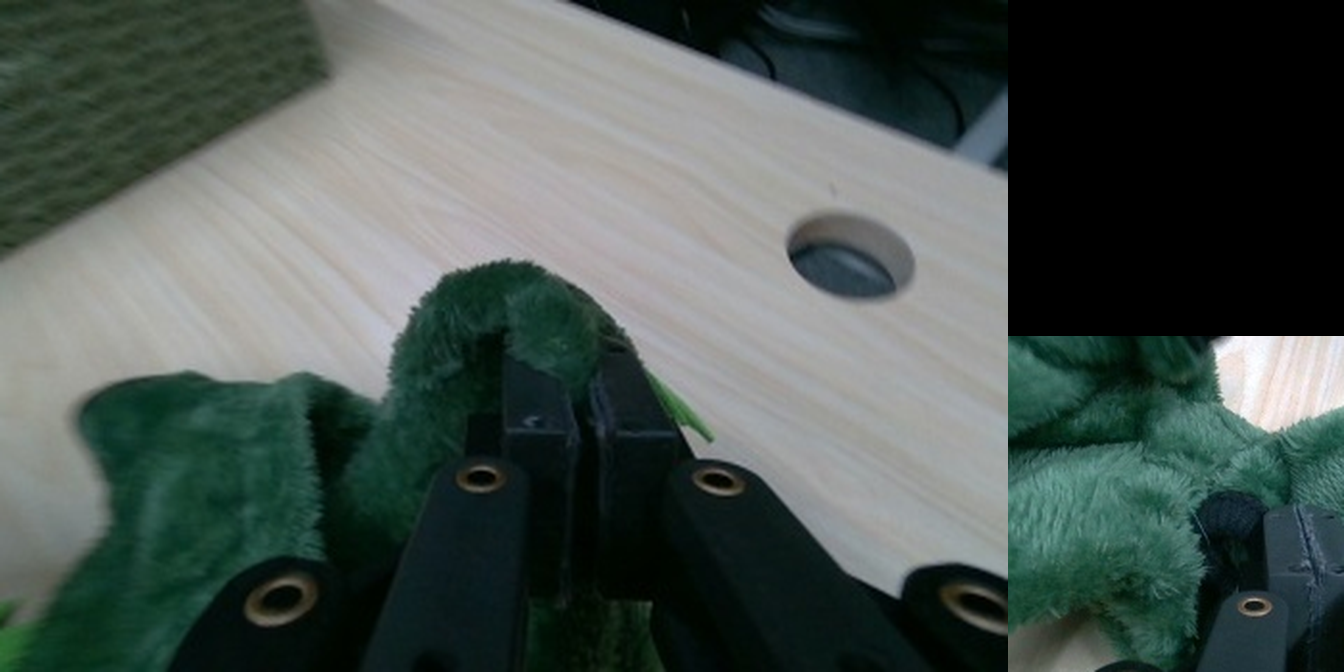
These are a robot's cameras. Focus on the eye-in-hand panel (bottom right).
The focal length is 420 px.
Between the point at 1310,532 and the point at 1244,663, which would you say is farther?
the point at 1310,532

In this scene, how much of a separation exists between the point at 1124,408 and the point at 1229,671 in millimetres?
77

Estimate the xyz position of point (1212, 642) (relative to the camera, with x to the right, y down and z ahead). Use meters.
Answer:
(0.006, 0.021, 0.062)

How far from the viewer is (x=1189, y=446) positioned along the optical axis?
4.50 inches

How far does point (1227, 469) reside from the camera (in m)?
0.116

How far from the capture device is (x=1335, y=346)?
0.174 metres

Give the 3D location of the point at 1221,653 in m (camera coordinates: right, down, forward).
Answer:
(0.007, 0.022, 0.060)

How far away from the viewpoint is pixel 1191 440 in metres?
0.115

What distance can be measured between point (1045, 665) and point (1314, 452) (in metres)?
0.092

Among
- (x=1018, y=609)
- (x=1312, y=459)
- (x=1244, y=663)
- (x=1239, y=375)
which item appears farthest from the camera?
(x=1239, y=375)

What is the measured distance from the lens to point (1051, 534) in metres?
0.107

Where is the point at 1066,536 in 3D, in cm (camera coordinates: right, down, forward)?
(-2.6, 0.8, 10.7)

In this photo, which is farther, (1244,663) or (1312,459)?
(1312,459)

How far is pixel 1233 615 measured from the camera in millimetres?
68

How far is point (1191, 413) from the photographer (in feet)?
0.394

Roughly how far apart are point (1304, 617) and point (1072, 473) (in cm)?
6.0

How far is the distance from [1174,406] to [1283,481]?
3.8 centimetres

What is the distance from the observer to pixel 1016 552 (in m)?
0.105

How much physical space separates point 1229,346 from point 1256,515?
3.92 inches

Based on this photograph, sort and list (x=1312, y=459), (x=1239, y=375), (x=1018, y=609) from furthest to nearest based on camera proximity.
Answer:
(x=1239, y=375) > (x=1312, y=459) > (x=1018, y=609)

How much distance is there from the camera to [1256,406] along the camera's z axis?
0.519ft
